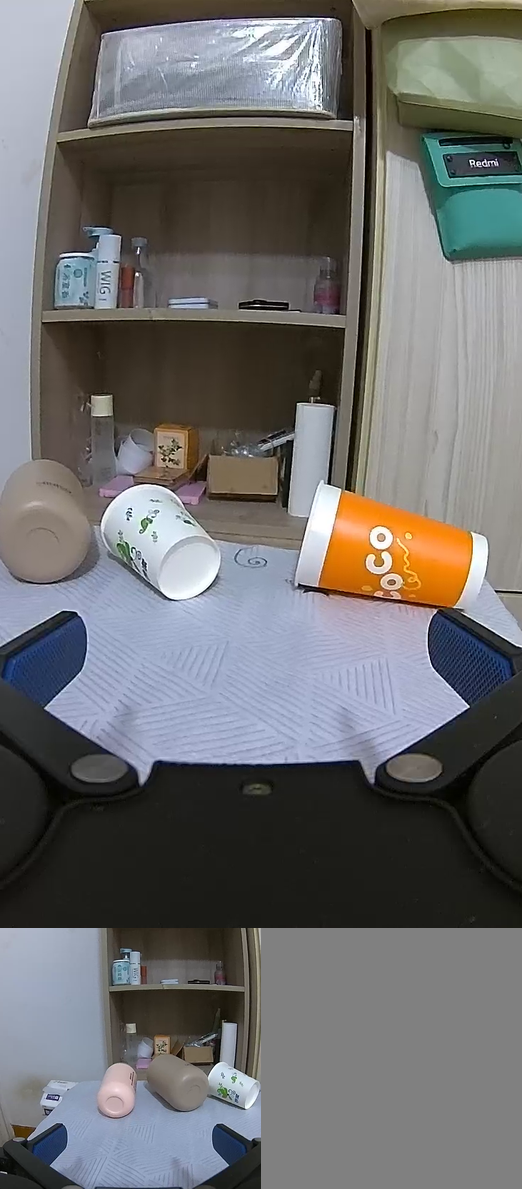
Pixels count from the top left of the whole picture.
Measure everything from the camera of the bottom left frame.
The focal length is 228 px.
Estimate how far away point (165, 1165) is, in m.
0.24
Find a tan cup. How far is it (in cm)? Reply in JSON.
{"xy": [177, 1081], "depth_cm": 34.3}
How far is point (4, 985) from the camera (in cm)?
109.0
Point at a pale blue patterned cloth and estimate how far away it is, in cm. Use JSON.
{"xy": [165, 1137], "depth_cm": 30.0}
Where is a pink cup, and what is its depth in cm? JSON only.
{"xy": [117, 1090], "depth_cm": 33.7}
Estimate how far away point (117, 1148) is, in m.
0.28
